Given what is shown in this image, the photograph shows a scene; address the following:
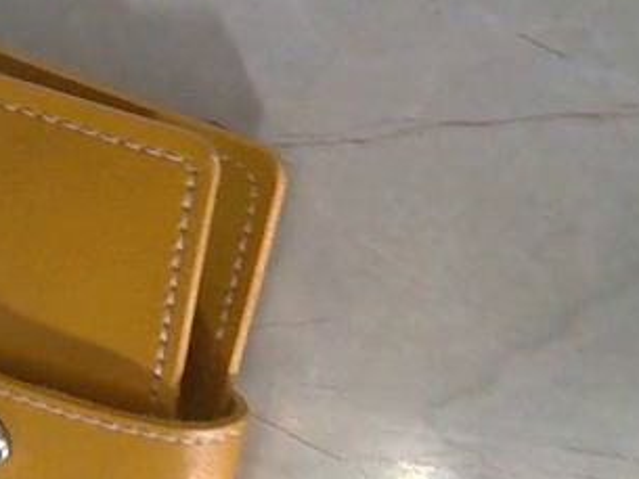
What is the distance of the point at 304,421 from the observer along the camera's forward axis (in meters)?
0.132

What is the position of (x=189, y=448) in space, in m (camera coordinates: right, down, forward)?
(-0.019, 0.031, 0.121)

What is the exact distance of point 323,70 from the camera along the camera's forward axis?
11.7 cm

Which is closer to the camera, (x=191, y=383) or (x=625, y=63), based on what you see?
(x=625, y=63)

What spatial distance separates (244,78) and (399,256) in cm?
3.4

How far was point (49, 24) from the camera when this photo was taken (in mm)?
131

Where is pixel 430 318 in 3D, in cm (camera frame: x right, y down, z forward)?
(1.6, 1.2, 12.0)

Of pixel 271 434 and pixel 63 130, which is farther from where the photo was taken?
pixel 271 434

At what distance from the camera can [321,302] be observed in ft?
0.413

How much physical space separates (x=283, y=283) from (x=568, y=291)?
4.3 centimetres

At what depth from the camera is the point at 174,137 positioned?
10.9cm

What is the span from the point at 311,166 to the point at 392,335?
0.092 feet

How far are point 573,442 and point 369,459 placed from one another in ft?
0.105

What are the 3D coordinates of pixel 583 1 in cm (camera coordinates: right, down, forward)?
(3.3, -3.0, 10.2)

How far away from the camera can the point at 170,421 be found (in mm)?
120

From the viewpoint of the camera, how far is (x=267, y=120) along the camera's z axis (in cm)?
12.2

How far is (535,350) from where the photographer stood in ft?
0.379

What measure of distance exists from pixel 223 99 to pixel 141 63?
0.014 m

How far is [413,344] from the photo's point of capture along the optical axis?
0.122 metres

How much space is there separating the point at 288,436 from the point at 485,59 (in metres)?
0.067

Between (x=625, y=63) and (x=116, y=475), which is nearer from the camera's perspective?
(x=625, y=63)
